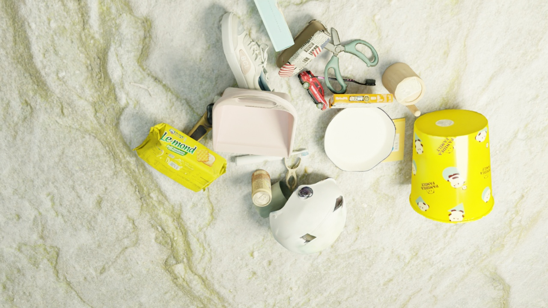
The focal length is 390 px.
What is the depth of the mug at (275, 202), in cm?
123.9
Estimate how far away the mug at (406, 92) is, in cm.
104.0
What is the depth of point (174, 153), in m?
1.079
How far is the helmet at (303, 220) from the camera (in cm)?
118.3
